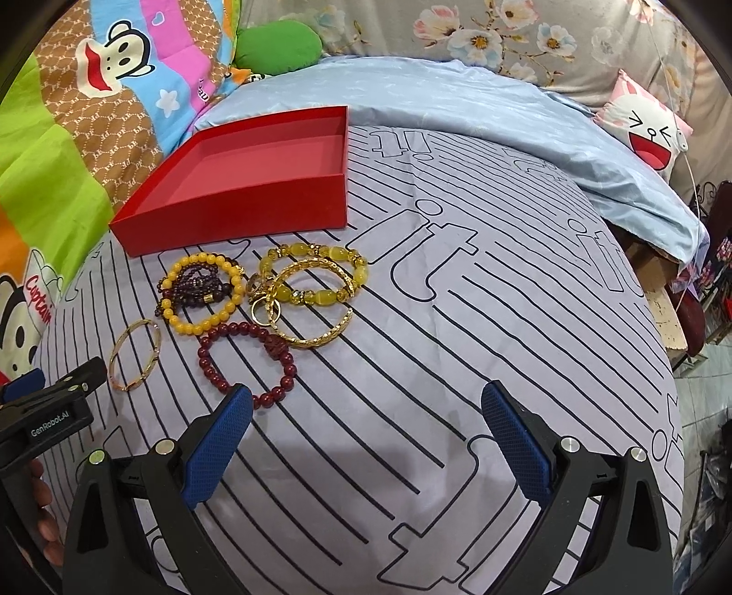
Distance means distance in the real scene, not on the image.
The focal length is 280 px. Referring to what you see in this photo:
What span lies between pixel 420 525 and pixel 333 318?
0.438ft

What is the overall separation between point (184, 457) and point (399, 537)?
10.7 centimetres

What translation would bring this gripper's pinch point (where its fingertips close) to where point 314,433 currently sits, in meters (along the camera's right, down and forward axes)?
(-0.029, 0.030, 0.010)

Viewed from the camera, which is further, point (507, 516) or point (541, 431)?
point (507, 516)

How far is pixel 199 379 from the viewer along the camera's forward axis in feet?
0.509

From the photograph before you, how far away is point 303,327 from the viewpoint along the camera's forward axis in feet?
0.583

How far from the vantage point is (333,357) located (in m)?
0.166

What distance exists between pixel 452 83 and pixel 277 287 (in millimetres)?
778

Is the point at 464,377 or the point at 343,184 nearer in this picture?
the point at 464,377

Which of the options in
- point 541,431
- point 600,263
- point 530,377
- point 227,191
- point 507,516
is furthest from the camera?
point 600,263

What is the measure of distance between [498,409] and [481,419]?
5.1 cm

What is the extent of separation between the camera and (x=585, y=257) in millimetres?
214

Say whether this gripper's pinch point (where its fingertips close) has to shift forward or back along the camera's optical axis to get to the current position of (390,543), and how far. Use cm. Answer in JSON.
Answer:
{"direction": "back", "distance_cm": 2.6}

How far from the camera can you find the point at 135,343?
16.8cm

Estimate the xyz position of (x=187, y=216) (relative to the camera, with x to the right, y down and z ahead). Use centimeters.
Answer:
(-15.7, -8.0, 20.3)

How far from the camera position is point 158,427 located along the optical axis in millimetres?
133

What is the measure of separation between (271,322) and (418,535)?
0.147 meters

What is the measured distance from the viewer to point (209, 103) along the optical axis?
0.451 m

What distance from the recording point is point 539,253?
215 millimetres

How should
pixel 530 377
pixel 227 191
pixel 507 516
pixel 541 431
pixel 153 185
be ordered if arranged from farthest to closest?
pixel 153 185
pixel 227 191
pixel 530 377
pixel 507 516
pixel 541 431

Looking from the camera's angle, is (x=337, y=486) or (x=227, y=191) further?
(x=227, y=191)

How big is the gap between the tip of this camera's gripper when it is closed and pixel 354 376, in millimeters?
30

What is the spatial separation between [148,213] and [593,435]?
1.266ft

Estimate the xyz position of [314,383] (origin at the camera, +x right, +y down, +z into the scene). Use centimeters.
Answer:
(-3.0, 4.3, 15.6)

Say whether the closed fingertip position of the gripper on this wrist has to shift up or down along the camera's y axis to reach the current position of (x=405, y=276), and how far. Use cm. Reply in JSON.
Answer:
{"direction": "up", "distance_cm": 5.9}

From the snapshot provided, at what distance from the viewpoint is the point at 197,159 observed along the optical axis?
1.110 feet

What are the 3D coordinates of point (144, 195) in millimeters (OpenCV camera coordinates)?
(-258, -131, 234)
